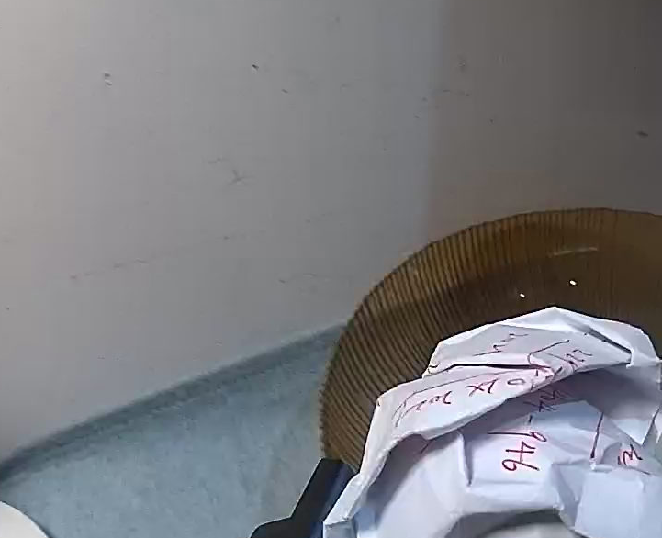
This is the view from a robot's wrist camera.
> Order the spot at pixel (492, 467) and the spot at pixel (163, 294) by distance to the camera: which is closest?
The spot at pixel (492, 467) is closer.
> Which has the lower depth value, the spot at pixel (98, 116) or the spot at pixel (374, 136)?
That would be the spot at pixel (98, 116).
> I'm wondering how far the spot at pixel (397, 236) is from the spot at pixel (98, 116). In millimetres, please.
Somewhere around 196 mm.
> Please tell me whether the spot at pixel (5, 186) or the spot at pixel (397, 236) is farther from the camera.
The spot at pixel (397, 236), it's more distant.
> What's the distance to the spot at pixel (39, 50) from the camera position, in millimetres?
I'd estimate 231 mm.
